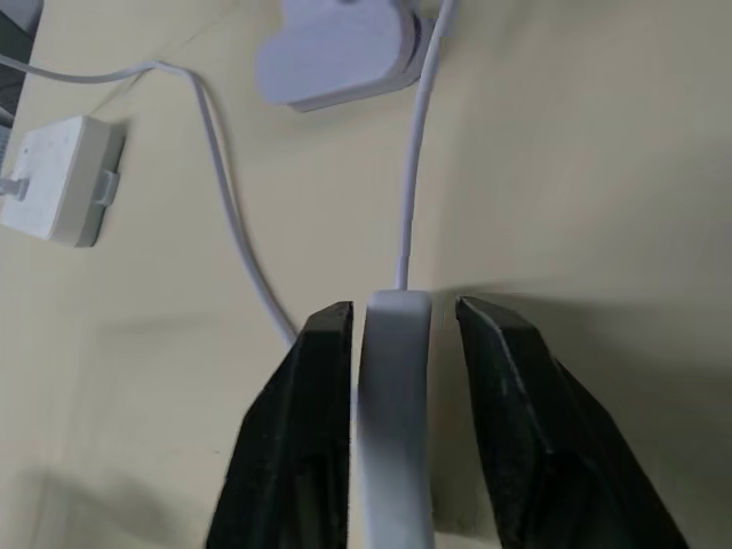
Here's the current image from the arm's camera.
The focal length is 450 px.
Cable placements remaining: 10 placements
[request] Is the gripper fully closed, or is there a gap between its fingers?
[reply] The gripper is not fully closed, as there is a gap between its fingers.
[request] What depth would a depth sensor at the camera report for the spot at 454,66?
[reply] about 13.4 cm
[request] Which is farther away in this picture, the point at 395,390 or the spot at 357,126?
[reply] the spot at 357,126
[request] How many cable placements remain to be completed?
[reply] There are 10 cable placements remaining.
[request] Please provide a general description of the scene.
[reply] The photo shows a pale, cream-coloured surface with several white objects and thin white cables on it. Two black gripper fingers reach in from the bottom edge, on either side of a long white piece with a cable extending from its end. Another white, box-like object lies at the left, and a rounded white object is near the top.
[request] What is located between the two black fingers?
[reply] A long white piece attached to a white cable is between the two black fingers.
